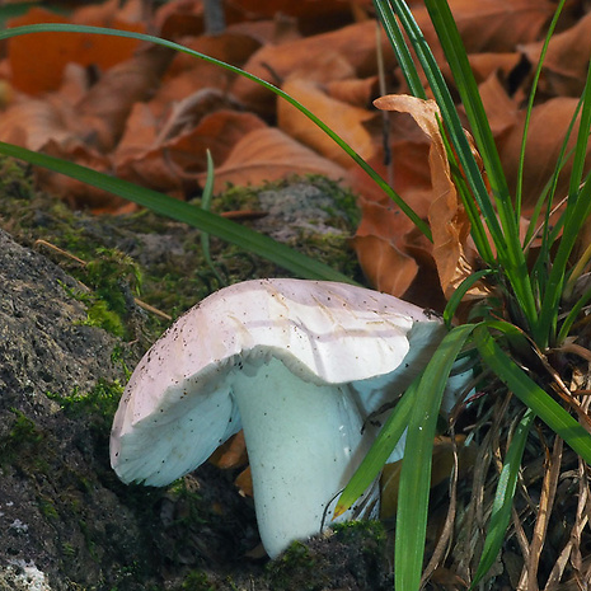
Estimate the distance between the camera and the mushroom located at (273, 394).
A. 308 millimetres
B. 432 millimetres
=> A
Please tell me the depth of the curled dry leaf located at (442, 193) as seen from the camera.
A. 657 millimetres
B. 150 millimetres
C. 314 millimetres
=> C
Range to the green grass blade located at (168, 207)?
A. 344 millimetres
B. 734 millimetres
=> A
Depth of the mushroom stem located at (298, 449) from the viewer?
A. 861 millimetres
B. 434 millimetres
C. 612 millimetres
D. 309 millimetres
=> D
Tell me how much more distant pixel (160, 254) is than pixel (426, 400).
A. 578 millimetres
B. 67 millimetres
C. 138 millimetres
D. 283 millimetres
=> C
